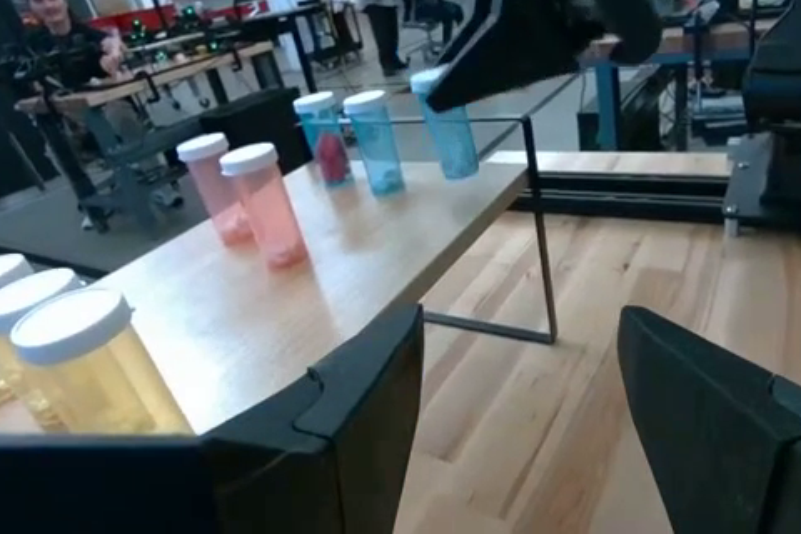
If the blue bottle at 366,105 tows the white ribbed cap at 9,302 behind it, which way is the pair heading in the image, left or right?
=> right
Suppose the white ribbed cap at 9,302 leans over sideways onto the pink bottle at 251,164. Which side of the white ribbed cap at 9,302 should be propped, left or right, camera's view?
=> right
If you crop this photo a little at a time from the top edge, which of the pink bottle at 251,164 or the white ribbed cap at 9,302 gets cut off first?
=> the pink bottle
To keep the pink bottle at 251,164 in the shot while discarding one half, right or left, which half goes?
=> right
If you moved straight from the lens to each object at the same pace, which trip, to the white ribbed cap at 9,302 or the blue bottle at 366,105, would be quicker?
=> the white ribbed cap
